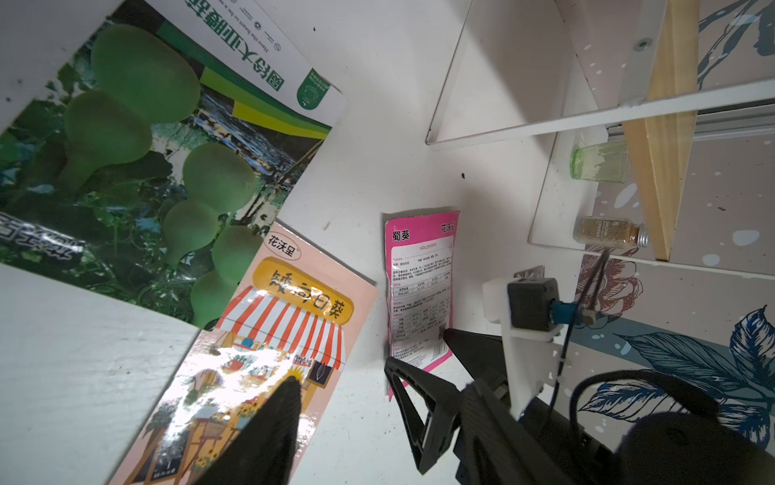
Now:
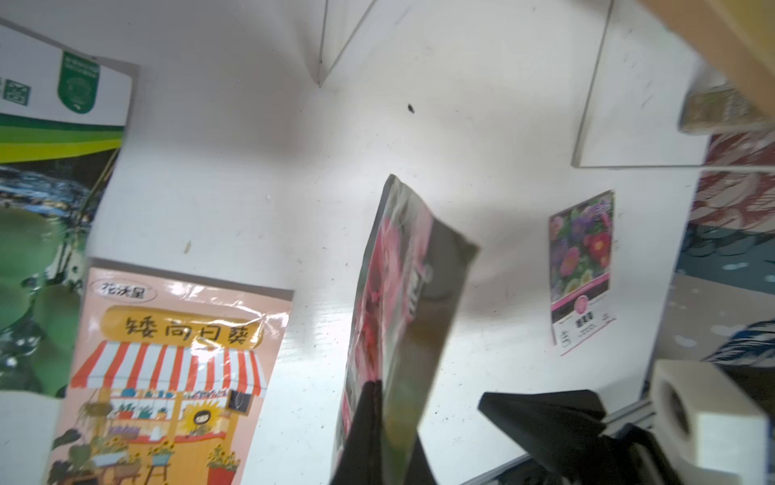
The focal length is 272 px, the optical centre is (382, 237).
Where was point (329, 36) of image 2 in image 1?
[436, 119]
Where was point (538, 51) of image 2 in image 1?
[520, 166]
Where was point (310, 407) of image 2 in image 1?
[361, 393]
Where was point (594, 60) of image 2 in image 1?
[541, 181]
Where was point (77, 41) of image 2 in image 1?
[320, 67]
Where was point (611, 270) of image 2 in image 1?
hidden
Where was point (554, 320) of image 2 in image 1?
hidden
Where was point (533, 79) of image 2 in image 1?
[516, 181]
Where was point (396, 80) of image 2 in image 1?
[460, 156]
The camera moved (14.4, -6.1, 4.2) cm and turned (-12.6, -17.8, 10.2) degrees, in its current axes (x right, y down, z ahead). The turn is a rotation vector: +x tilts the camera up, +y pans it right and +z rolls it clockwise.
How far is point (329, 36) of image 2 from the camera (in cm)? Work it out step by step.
Same point in image 1: (436, 119)
Lens distortion: small, but non-square pixels can throw off triangulation
Depth by eye ~ 18.2 cm
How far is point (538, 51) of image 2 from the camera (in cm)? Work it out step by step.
Same point in image 1: (520, 166)
Lens distortion: small, but non-square pixels can throw off triangulation
Depth by eye ~ 25.4 cm
